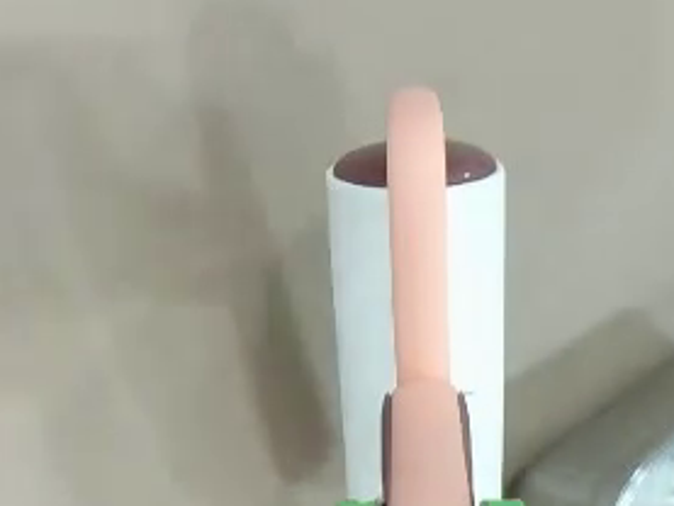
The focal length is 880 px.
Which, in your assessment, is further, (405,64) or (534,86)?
(534,86)

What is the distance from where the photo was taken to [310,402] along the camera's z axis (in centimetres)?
26.4

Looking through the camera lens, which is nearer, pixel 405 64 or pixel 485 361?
pixel 485 361

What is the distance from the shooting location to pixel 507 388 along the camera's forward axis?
324mm

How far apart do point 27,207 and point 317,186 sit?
0.090 m

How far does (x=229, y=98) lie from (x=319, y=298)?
6.6cm

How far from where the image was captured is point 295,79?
256mm

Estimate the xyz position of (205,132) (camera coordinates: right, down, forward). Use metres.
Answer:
(-0.036, -0.033, 0.237)

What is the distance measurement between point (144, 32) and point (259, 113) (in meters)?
0.042

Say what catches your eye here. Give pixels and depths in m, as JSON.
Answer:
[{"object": "roller", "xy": [419, 271], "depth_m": 0.170}, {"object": "table", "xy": [13, 88], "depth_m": 0.202}]

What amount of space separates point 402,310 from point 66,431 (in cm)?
9.8

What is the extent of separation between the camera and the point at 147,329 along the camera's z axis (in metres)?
0.228

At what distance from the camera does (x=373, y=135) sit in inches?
10.85

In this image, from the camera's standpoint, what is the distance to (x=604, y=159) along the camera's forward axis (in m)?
0.360

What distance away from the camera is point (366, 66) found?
0.273 m

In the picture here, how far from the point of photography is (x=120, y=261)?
8.76 inches

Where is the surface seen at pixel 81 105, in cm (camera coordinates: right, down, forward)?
(-6.4, -3.7, 21.3)

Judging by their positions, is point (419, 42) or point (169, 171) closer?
point (169, 171)
